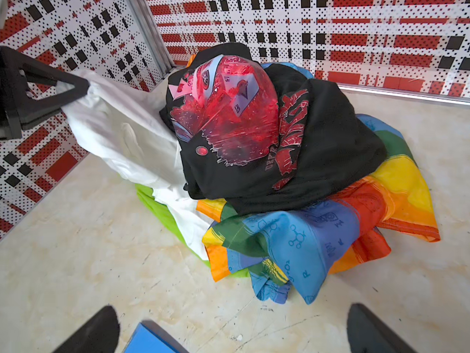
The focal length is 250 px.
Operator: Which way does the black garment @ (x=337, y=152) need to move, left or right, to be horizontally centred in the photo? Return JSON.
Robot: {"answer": "left"}
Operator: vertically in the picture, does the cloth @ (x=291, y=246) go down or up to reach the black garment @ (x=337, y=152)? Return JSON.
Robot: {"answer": "up"}
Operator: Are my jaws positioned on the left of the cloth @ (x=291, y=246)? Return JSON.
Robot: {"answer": true}
